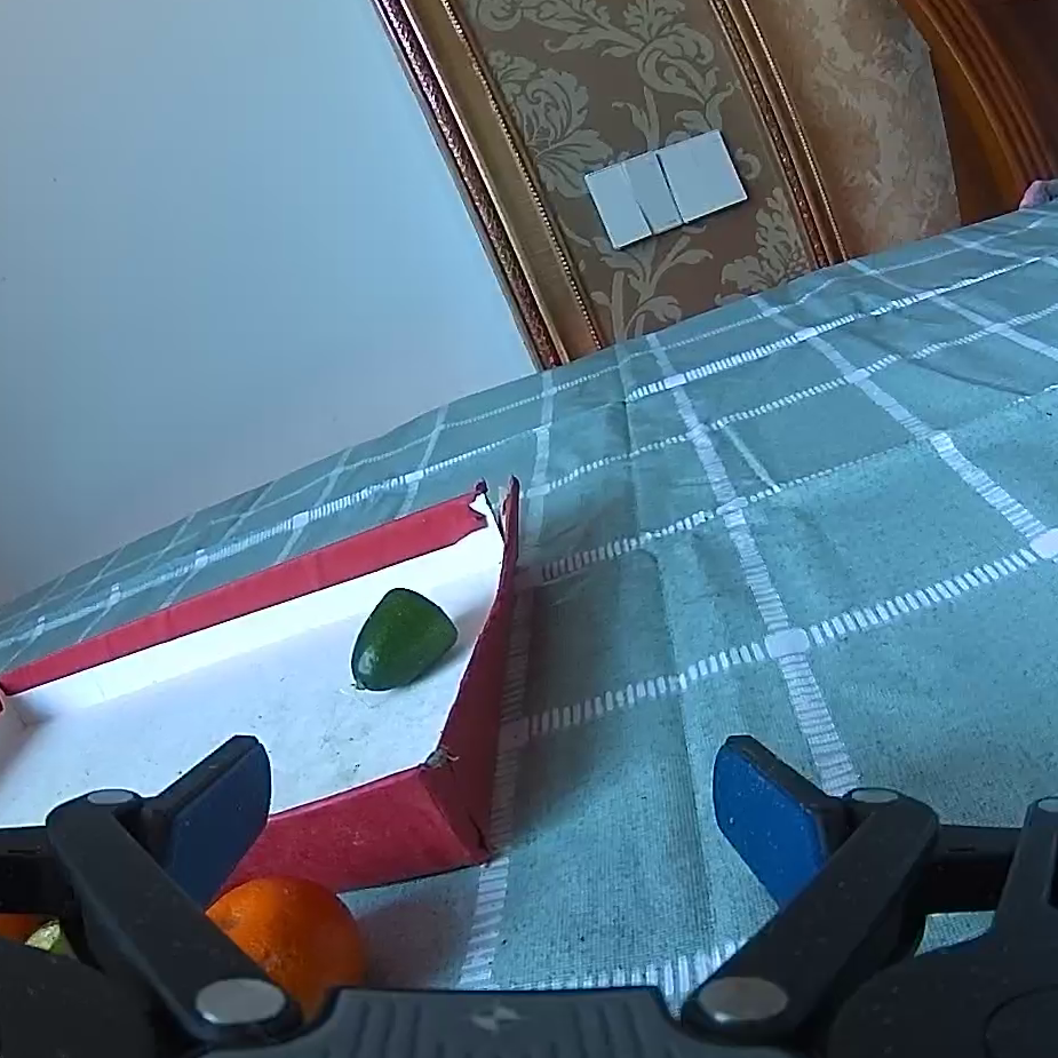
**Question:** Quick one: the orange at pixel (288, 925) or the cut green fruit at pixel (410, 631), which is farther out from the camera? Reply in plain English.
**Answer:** Checking the cut green fruit at pixel (410, 631) against the orange at pixel (288, 925), the farther from the camera turns out to be the cut green fruit.

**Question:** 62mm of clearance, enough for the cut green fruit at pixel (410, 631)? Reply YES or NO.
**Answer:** YES

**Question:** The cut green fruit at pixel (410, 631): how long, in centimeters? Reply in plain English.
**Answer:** The estimated length of the cut green fruit at pixel (410, 631) is 4cm.

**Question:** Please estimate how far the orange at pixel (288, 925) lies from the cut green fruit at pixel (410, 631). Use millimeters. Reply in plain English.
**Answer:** The 3D distance between the orange at pixel (288, 925) and the cut green fruit at pixel (410, 631) comes to 146mm.

